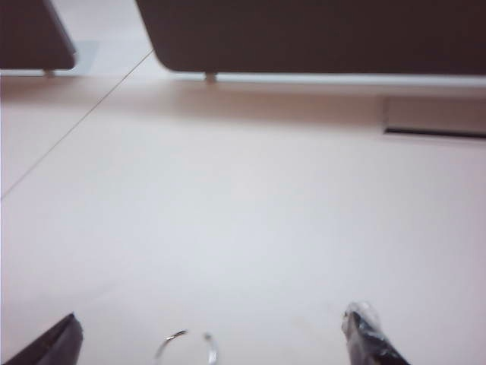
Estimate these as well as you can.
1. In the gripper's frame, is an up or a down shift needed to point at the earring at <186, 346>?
down
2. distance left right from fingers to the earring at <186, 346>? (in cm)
5 cm left
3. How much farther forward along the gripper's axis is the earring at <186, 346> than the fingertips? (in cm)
13 cm
